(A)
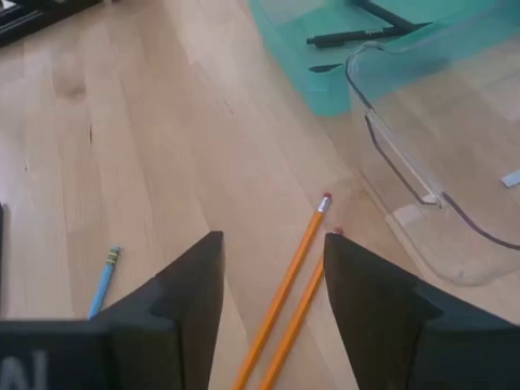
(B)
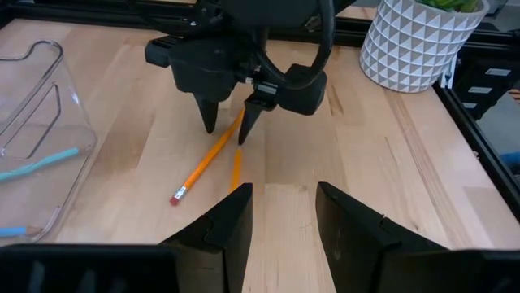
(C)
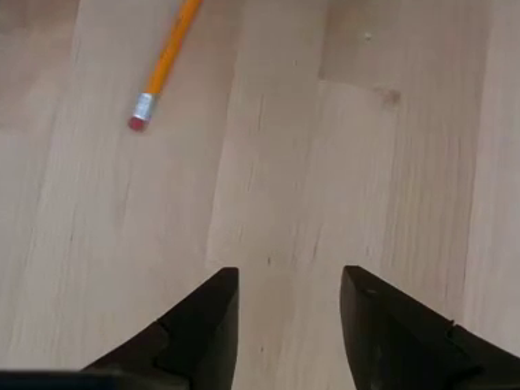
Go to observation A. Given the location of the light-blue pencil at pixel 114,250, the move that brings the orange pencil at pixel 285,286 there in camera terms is 15.4 cm to the left, 2.0 cm up and 5.2 cm forward.
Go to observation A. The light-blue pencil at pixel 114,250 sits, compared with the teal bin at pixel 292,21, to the left in the photo.
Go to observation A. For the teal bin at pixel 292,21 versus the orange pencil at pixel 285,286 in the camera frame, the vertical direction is up.
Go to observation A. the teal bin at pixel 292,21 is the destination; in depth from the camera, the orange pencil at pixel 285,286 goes farther
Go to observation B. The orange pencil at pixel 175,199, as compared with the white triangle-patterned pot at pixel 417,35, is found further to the left in the image.
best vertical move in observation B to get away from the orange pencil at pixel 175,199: up
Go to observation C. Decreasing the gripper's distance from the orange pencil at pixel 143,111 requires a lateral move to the left.
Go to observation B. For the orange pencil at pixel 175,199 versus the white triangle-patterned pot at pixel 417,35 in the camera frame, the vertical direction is down.
